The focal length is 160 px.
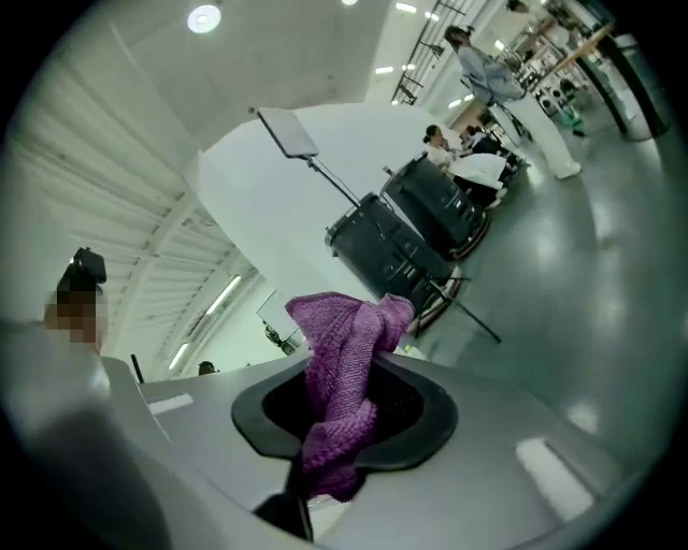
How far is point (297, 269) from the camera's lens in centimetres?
94.4

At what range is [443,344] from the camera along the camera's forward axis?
0.923m

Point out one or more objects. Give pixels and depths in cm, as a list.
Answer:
- cloth [344,385]: 7.6 cm

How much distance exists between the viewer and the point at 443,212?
1316 mm

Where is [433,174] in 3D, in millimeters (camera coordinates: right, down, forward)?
(803, -938, 1290)

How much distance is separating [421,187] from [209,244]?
3142 mm

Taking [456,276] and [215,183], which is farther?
[456,276]

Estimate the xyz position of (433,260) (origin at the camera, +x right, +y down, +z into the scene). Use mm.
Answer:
(656, -106, 1166)

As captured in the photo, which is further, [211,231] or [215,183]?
[211,231]

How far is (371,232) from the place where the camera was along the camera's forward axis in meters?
1.120

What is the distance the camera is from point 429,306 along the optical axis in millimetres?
1170

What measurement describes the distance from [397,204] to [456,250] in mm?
734

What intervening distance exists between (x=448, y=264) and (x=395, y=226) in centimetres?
57.5

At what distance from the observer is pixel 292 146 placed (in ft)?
2.353

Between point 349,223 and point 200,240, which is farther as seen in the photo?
point 200,240

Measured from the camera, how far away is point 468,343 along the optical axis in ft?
2.547

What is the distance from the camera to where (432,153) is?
4.982 feet

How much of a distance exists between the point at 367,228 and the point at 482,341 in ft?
3.282
